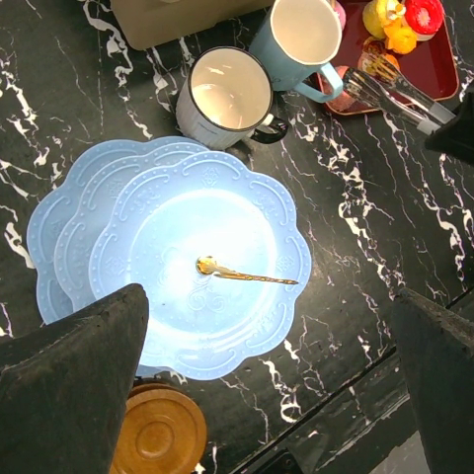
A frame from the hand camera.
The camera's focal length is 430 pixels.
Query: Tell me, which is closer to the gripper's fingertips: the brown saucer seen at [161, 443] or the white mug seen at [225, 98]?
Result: white mug
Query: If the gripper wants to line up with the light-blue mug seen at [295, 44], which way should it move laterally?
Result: right
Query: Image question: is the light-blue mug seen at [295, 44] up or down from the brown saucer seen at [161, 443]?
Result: up
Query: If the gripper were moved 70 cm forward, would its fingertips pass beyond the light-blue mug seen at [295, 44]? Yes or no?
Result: yes
